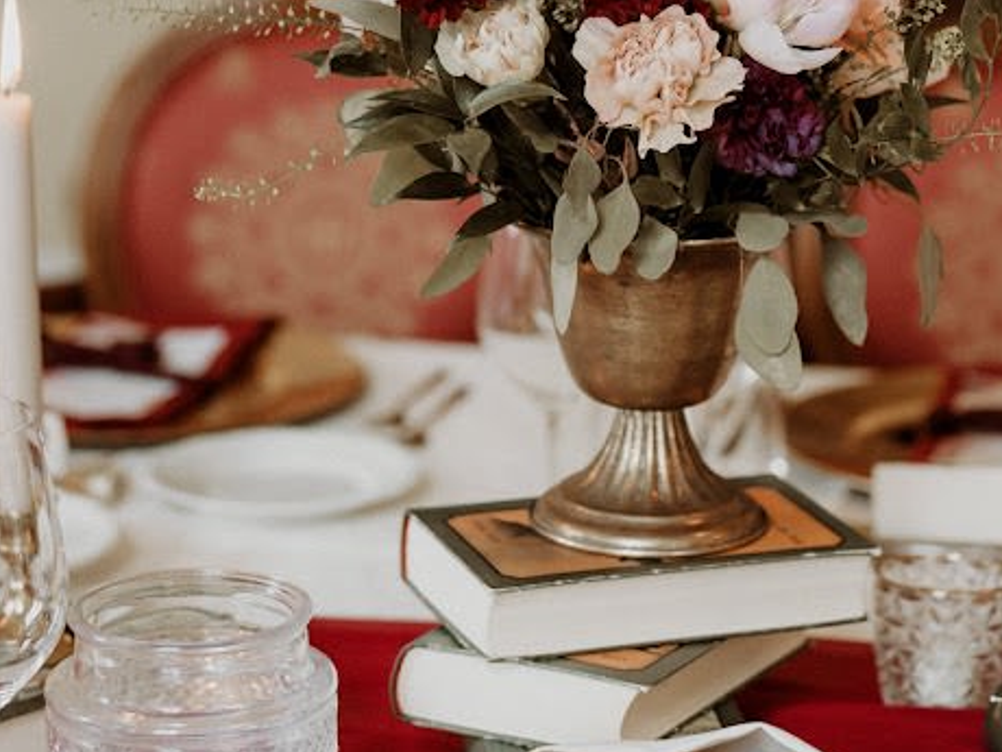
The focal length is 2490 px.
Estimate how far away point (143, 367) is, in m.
1.767
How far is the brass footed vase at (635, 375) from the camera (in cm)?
116.3
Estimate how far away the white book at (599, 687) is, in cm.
112.2
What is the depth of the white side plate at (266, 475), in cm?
159.9
